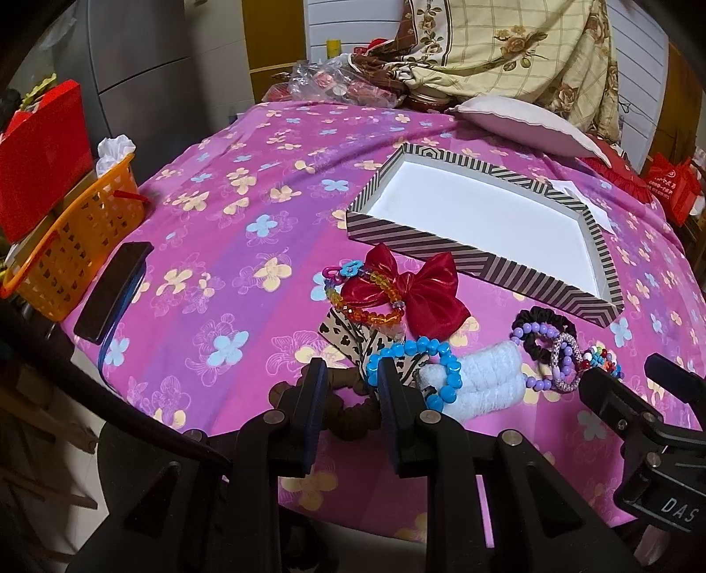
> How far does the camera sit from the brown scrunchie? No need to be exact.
Approximately 16 cm.
